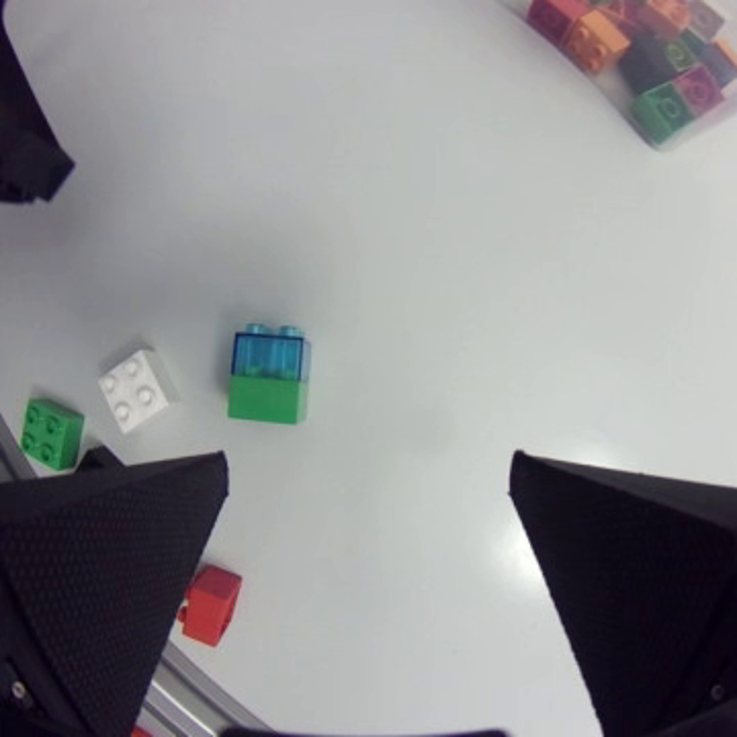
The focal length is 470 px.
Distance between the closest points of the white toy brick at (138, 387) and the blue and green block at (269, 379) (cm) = 3.3
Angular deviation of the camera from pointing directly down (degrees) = 1
